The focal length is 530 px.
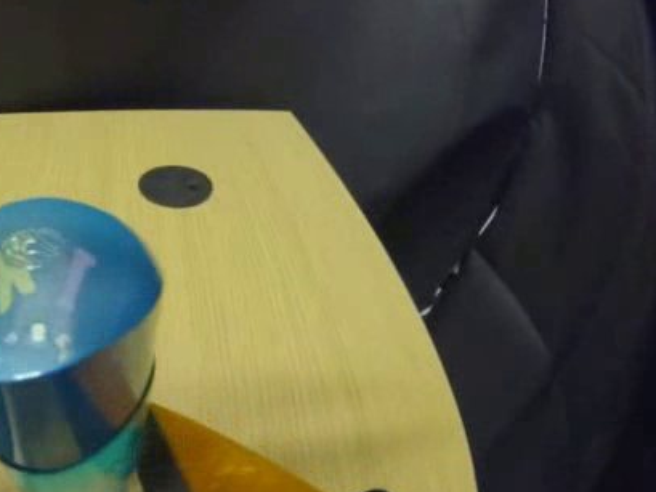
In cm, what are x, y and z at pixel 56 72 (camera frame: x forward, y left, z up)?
(48.6, 27.6, 21.8)

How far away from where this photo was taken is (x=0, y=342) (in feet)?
0.214

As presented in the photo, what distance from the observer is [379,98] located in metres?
0.656

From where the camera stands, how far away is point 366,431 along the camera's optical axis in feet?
0.851

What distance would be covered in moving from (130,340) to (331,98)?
59.7 cm

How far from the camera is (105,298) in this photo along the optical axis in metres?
0.074

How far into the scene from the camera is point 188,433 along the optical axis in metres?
0.126

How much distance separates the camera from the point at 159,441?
12.4 cm

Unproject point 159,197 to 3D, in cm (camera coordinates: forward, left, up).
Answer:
(37.3, 12.3, 4.1)

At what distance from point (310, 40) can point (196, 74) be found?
0.142 meters

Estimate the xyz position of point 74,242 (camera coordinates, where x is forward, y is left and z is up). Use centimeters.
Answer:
(7.7, 4.0, 0.1)

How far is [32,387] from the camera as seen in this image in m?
0.067

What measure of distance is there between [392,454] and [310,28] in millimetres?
497

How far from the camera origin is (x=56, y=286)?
7.1 cm

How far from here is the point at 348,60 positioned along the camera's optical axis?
606 millimetres

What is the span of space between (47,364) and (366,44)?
613 millimetres

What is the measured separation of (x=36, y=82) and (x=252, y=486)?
0.543 m
